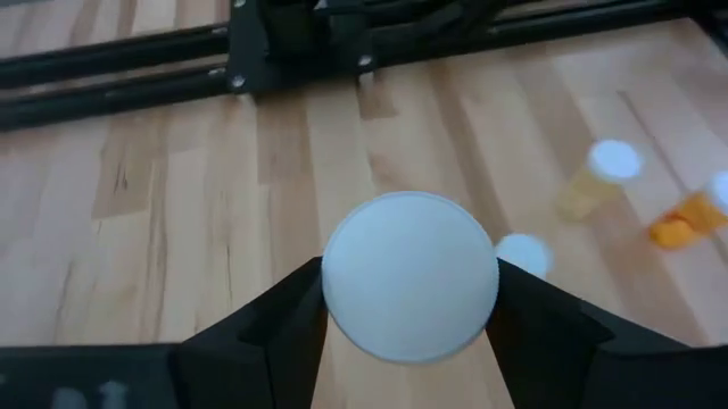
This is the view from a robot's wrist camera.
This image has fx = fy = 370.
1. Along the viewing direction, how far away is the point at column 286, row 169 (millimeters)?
291
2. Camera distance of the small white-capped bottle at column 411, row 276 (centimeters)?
9.2
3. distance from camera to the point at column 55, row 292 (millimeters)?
256
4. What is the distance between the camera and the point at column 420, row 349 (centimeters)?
8.6
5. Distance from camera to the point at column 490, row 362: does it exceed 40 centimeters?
Nope.
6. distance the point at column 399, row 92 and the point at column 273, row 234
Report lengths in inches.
6.4
